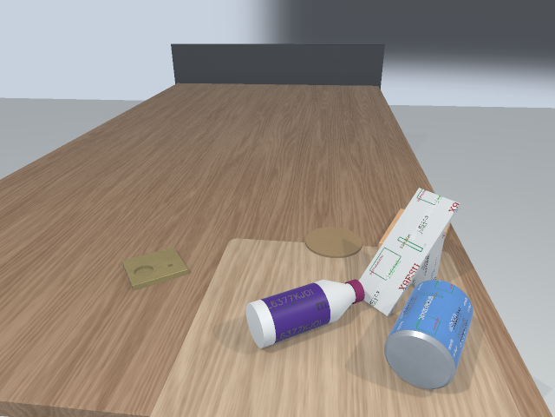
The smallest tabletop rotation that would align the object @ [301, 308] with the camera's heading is 64°.
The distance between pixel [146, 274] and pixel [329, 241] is 11.9 inches.
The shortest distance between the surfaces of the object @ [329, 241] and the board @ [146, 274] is 7.9 inches.
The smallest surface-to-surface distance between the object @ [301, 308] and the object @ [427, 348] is 2.1 inches.
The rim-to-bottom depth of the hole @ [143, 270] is 0.2 inches.
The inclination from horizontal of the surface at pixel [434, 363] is 90°.
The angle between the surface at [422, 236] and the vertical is 44°.
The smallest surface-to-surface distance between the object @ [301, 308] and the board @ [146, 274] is 6.2 inches.
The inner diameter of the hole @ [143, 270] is 1.1 inches.
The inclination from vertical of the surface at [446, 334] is 58°.
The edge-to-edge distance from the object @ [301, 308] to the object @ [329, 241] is 4.3 inches.
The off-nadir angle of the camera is 64°.
